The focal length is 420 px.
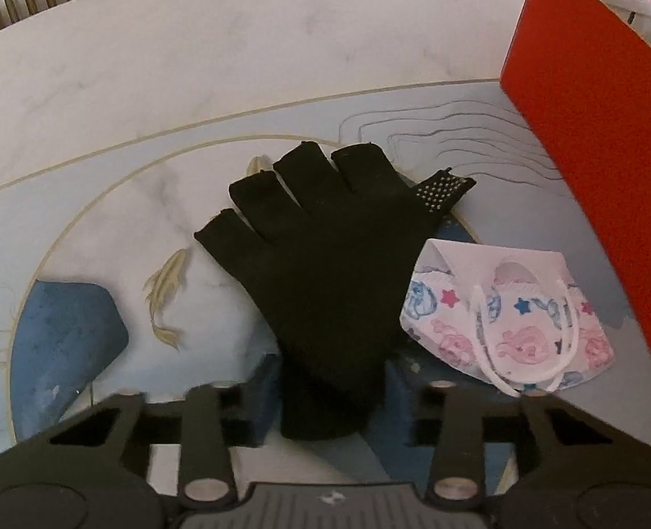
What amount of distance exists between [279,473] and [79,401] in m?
0.095

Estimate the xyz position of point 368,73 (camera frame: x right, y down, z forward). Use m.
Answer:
(0.030, -0.132, 0.273)

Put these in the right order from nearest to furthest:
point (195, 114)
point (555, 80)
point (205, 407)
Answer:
point (205, 407) → point (555, 80) → point (195, 114)

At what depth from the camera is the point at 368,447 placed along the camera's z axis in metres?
0.157

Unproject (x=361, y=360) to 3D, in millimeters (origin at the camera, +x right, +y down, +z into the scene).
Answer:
(14, 38, 163)

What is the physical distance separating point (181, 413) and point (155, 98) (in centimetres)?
24.1

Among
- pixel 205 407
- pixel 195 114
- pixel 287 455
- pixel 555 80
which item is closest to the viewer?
pixel 205 407

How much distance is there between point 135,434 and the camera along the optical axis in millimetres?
78

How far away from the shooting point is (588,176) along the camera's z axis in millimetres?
201

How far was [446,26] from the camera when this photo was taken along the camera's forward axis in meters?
0.316

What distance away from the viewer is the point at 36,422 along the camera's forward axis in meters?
0.154

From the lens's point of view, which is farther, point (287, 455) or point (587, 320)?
point (587, 320)

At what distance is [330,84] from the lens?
0.266m

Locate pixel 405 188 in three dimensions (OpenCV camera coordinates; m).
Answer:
(0.040, -0.038, 0.207)

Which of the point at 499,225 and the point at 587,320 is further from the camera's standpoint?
the point at 499,225

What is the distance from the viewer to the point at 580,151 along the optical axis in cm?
20.2

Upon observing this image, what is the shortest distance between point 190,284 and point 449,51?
0.855 feet

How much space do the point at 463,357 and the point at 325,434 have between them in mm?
63

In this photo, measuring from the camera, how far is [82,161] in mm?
233

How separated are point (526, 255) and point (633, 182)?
6.8 cm

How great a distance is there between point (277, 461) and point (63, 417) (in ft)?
0.328

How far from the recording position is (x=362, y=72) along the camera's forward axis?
0.274 m

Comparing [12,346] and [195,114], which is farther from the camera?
[195,114]
